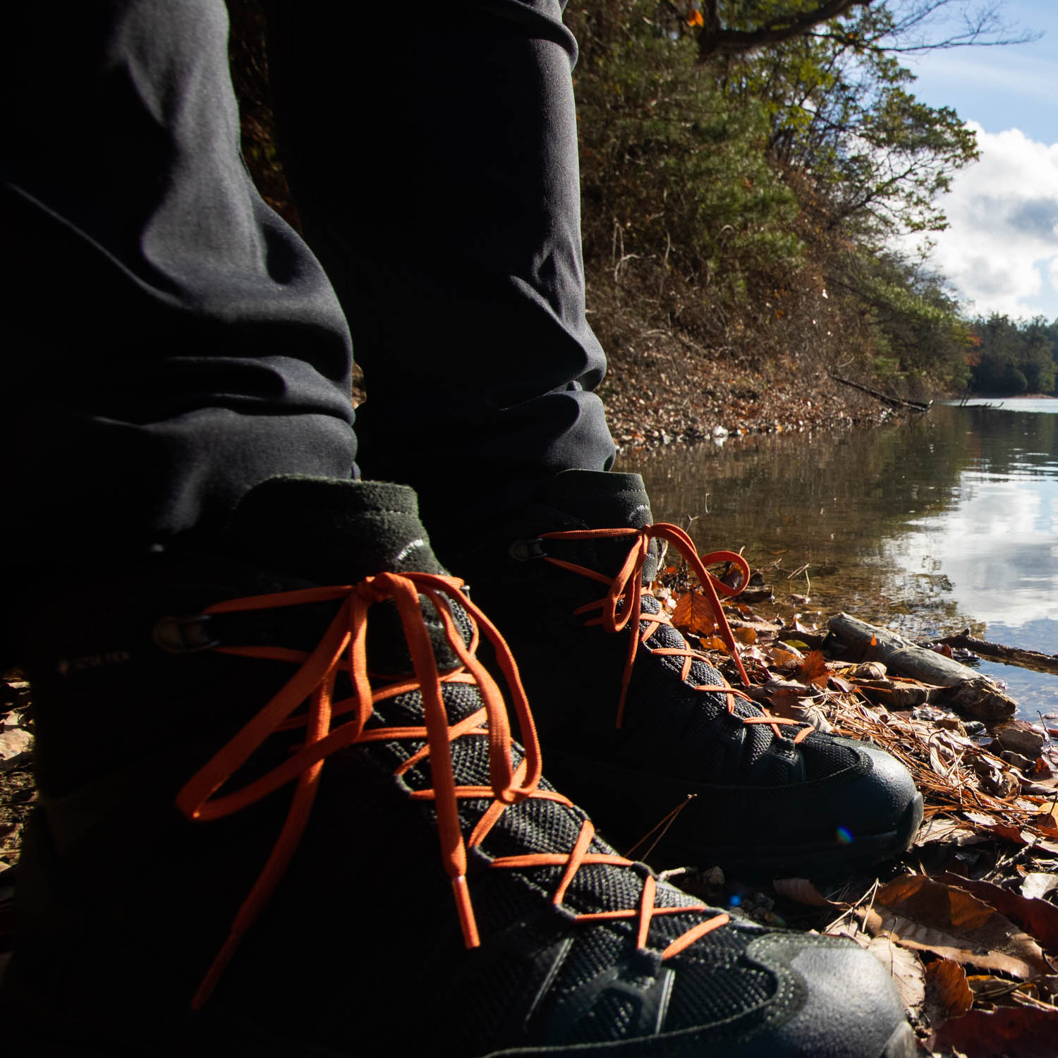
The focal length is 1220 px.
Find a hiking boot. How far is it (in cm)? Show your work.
Pixel: (670, 704)
Edges: (496, 530), (835, 869)
Size in pixels = √((835 - 496)² + (869 - 530)²) = 479 px
Real size ≈ 25.3 cm
Depth = focal length · real size / size in pixels = 1220 · 25.3 / 479 = 64.4 cm
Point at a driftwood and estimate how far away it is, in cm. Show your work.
Pixel: (925, 666)
Edges: (829, 620), (1013, 711)
Size in pixels = √((1013 - 829)² + (711 - 620)²) = 205 px
Real size ≈ 16.0 cm
Depth = focal length · real size / size in pixels = 1220 · 16.0 / 205 = 95.2 cm
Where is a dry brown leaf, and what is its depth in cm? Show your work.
Pixel: (952, 927)
Edges: (874, 897), (1049, 967)
Size in pixels = √((1049 - 874)² + (967 - 897)²) = 188 px
Real size ≈ 8.8 cm
Depth = focal length · real size / size in pixels = 1220 · 8.8 / 188 = 57.1 cm
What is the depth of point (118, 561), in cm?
48.2
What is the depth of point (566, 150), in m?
0.695
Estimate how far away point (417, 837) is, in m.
0.483
